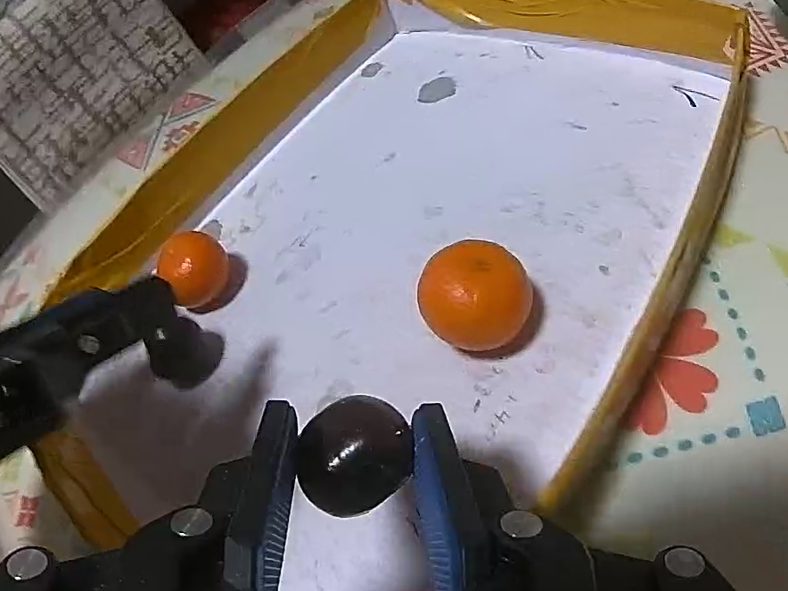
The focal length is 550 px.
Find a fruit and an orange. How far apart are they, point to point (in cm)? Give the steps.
Fruit: pixel (354, 451), depth ≈ 11.3 cm
Orange: pixel (472, 291), depth ≈ 16.0 cm
Gap across the image ≈ 4.9 cm
Depth gap = 16.0 − 11.3 = 4.7 cm
Straight-line distance = √(gap across the image² + depth gap²) = √(4.9² + 4.7²) = 6.8 cm
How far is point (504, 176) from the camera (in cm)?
22.4
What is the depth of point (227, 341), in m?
0.225
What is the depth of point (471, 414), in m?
0.166
